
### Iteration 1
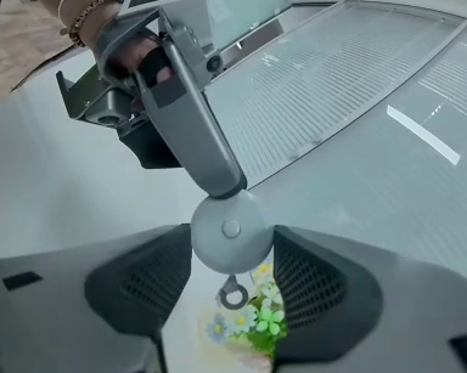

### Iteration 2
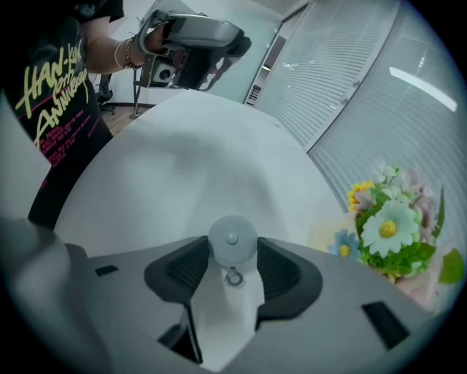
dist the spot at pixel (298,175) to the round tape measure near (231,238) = 10in
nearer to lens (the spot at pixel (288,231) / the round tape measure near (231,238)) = the round tape measure near (231,238)
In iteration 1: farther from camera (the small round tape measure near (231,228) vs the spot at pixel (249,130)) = the spot at pixel (249,130)
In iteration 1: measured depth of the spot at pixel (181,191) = 16in
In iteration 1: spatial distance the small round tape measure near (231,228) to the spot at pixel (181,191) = 13in
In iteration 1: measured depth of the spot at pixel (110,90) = 4in
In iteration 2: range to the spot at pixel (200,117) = 11in
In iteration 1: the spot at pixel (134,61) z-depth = 4in
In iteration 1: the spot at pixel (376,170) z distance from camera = 17in
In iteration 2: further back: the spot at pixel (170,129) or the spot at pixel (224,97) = the spot at pixel (224,97)
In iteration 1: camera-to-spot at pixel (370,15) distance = 28in
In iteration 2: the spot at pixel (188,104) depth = 13in
